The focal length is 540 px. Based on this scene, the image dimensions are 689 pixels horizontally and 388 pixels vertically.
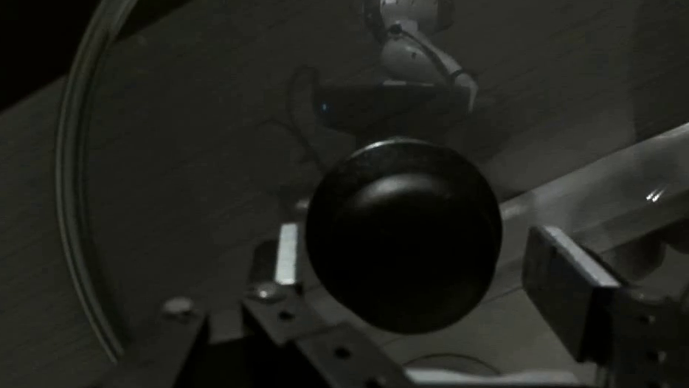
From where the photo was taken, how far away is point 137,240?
0.728ft

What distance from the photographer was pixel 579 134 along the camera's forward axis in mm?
205

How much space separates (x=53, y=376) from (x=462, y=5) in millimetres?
236

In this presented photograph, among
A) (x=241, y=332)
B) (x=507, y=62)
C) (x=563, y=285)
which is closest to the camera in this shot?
(x=241, y=332)

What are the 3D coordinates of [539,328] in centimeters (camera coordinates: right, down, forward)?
(8.0, 5.6, 22.9)

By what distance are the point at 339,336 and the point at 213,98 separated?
0.438ft

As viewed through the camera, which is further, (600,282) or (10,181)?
(10,181)

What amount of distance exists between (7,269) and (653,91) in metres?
0.268

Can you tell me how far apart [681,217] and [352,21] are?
14.2 cm

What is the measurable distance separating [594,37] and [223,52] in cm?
13.4

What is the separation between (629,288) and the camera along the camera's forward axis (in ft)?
0.429

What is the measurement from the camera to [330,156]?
0.211 meters

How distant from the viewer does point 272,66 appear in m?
0.202

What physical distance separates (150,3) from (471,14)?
0.117 m

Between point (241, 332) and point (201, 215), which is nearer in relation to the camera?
point (241, 332)

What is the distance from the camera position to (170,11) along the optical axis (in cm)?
19.8

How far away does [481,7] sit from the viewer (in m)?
0.195

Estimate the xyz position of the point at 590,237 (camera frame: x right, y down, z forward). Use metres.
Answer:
(0.094, 0.017, 0.214)

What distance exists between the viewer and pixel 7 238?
22.5 centimetres

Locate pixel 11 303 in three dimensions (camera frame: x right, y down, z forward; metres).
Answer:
(-0.148, 0.049, 0.233)

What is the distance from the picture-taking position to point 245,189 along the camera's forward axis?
21.5 centimetres

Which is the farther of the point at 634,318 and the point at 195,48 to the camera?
the point at 195,48

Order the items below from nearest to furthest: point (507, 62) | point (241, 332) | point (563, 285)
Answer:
point (241, 332)
point (563, 285)
point (507, 62)
